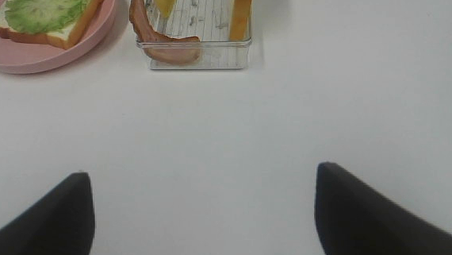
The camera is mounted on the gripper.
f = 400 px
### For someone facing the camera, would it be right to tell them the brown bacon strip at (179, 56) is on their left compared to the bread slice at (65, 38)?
Yes

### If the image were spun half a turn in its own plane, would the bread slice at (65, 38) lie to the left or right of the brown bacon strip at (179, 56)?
Right

